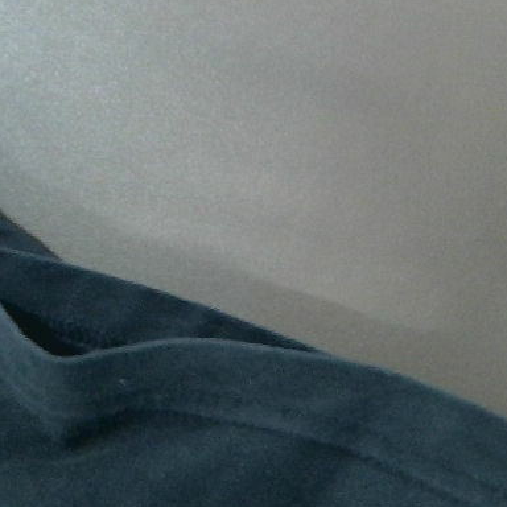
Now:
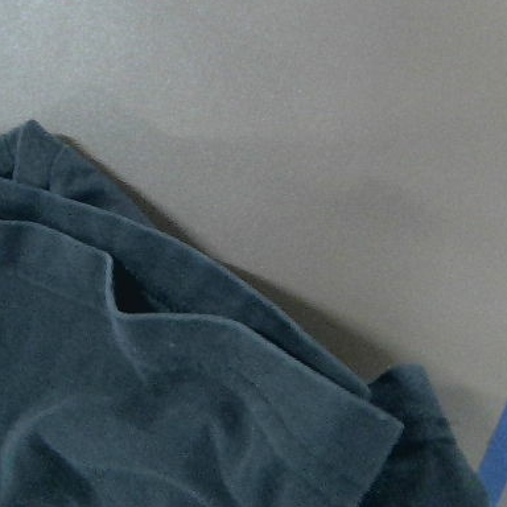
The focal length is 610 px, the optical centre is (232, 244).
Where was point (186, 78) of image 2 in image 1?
[88, 90]
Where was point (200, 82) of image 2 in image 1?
[104, 95]
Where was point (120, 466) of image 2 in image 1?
out of view
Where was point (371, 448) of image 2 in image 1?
out of view
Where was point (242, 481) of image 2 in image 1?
out of view
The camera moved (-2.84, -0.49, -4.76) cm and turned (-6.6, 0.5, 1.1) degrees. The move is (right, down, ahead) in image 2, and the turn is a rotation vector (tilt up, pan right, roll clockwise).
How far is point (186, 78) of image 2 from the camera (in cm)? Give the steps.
In image 1: (88, 90)
Lens distortion: small
Corrected for the turn = (88, 90) rotated by (6.6, -0.5, -1.1) degrees = (73, 15)
Parallax in x = 73 - 186 = -113 px
Pixels from centre = 73 - 232 = -159 px
Depth = (focal length * move right - pixels from centre * move ahead) / parallax = (610 * (-2.84) - (-159) * (-4.76)) / (-113) = (-1732.4 - 756.84) / (-113) = -2489.24 / (-113) = 22.0 cm
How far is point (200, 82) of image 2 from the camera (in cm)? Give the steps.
In image 1: (104, 95)
Lens distortion: small
Corrected for the turn = (104, 95) rotated by (6.6, -0.5, -1.1) degrees = (90, 20)
Parallax in x = 90 - 200 = -110 px
Pixels from centre = 90 - 232 = -142 px
Depth = (focal length * move right - pixels from centre * move ahead) / parallax = (610 * (-2.84) - (-142) * (-4.76)) / (-110) = (-1732.4 - 675.92) / (-110) = -2408.32 / (-110) = 21.9 cm
